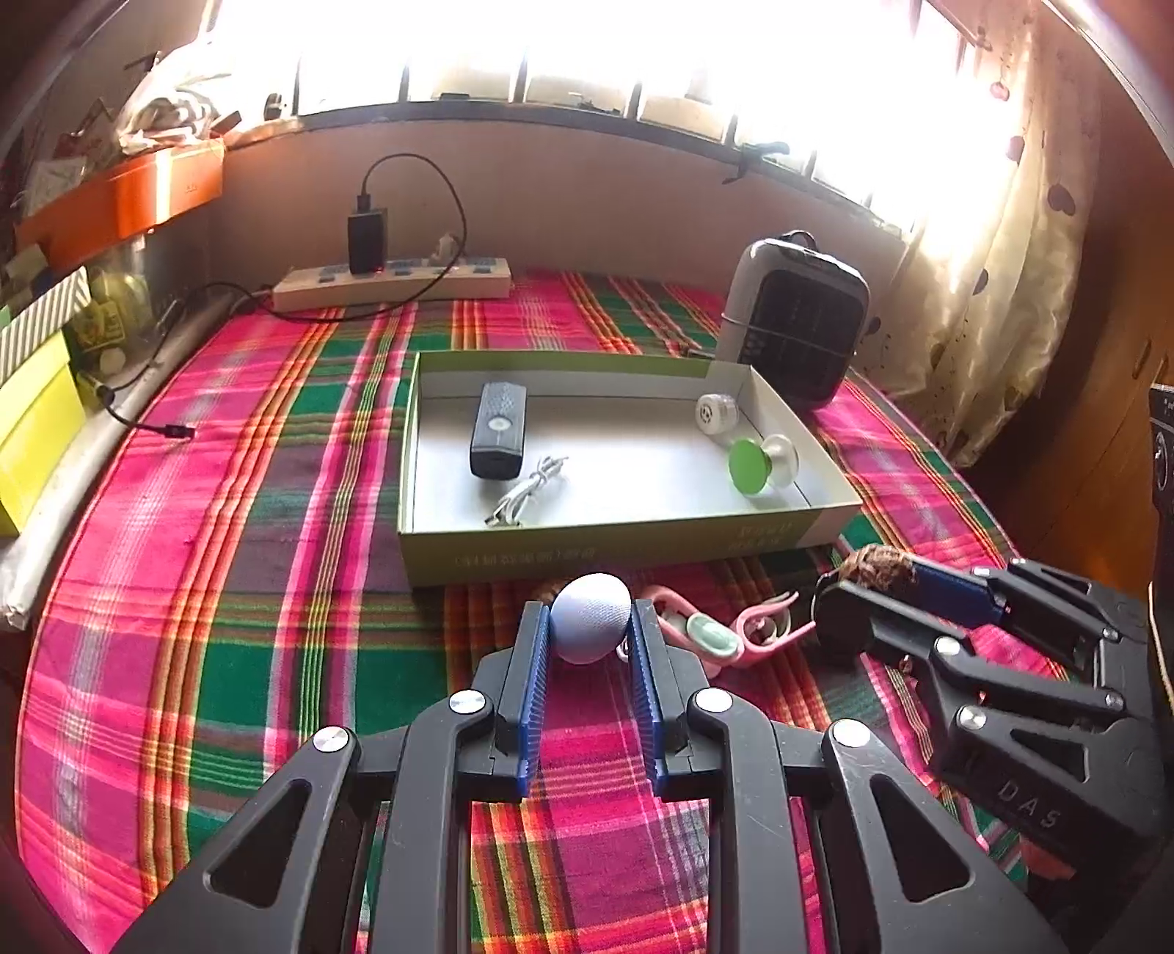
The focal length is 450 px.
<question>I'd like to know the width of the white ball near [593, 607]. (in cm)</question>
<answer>Close to 2 cm.</answer>
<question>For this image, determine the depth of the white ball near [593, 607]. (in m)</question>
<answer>Somewhere near 0.11 m.</answer>
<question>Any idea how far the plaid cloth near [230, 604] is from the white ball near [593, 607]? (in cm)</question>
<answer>Around 17 cm, point to point.</answer>
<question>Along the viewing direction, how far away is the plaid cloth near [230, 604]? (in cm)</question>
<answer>15 cm, roughly.</answer>
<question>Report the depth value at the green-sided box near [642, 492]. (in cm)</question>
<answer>25 cm, roughly.</answer>
